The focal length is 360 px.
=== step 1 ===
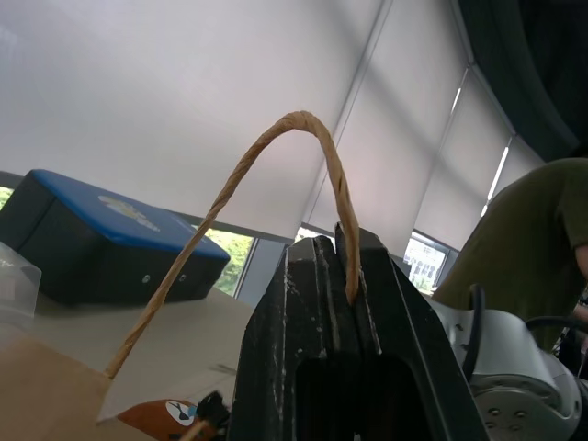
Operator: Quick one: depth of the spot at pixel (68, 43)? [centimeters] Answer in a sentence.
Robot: The picture puts the spot at pixel (68, 43) at a depth of 69.7 cm.
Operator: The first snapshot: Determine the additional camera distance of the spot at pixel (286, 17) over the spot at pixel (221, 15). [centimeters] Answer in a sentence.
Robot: With the spot at pixel (221, 15) set to zero depth, the spot at pixel (286, 17) sits at 17.1 cm.
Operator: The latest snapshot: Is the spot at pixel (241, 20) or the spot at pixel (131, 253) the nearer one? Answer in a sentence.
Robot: In the depth comparison of the spot at pixel (241, 20) and the spot at pixel (131, 253), the closer one is the spot at pixel (131, 253).
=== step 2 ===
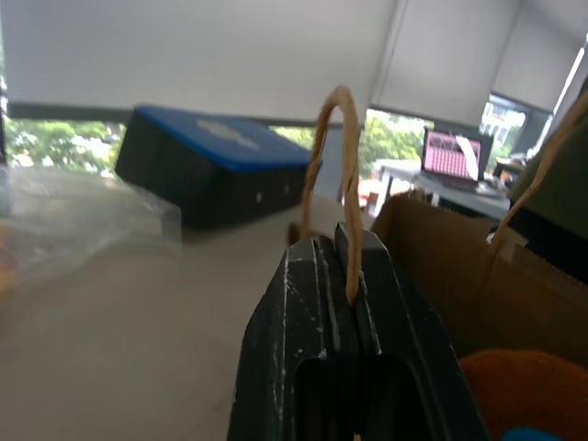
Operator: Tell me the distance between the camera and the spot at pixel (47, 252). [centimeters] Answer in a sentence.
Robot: The spot at pixel (47, 252) has a depth from the camera of 33.5 cm.
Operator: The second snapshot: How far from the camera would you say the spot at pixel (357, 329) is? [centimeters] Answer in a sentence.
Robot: The camera sees the spot at pixel (357, 329) at a depth of 6.0 cm.
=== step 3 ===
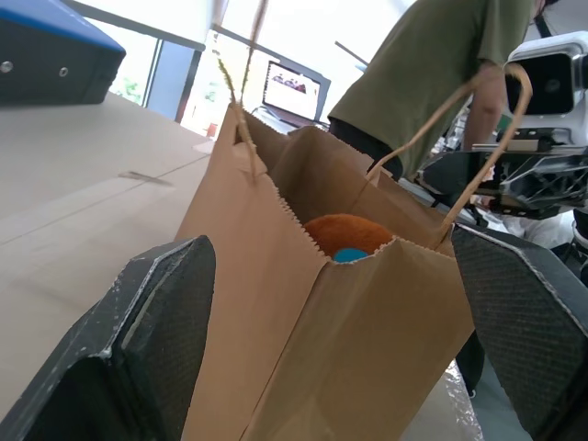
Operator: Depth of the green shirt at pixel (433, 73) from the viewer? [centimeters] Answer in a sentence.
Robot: The distance between the lens and the green shirt at pixel (433, 73) is 91.8 cm.
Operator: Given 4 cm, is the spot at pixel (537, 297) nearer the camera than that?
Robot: No
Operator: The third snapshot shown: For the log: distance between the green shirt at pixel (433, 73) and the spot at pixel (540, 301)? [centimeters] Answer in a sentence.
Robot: The distance from the green shirt at pixel (433, 73) to the spot at pixel (540, 301) is 98.7 cm.
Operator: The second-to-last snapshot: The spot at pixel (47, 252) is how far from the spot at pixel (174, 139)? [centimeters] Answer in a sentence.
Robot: The spot at pixel (174, 139) and the spot at pixel (47, 252) sit about 20.8 cm from each other.
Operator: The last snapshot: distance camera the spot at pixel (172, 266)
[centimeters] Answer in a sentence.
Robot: The distance between the camera and the spot at pixel (172, 266) comes out to 7.3 cm.
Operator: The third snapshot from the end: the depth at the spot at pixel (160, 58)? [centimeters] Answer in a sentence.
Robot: In camera coordinates, the spot at pixel (160, 58) has a depth of 85.3 cm.
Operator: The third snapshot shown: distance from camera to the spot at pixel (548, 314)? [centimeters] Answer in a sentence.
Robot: Judging by eye, the spot at pixel (548, 314) is 6.2 cm from the camera.
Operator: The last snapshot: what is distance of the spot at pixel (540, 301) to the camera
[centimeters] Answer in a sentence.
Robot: The picture puts the spot at pixel (540, 301) at a depth of 6.3 cm.
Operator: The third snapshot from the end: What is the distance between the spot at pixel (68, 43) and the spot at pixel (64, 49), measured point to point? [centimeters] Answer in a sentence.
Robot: A string stretched from the spot at pixel (68, 43) to the spot at pixel (64, 49) would measure 1.3 cm.
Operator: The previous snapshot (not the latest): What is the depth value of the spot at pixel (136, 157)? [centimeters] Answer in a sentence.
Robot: The spot at pixel (136, 157) lies at roughly 51.5 cm from the camera.
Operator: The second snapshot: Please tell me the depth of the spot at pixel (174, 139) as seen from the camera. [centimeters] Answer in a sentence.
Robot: The z-distance from the camera to the spot at pixel (174, 139) is 47.4 cm.
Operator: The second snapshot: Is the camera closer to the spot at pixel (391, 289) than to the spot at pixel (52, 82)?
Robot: Yes
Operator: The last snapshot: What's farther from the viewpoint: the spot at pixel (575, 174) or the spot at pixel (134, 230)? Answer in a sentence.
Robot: Of the two, the spot at pixel (575, 174) and the spot at pixel (134, 230), the farther is the spot at pixel (134, 230).
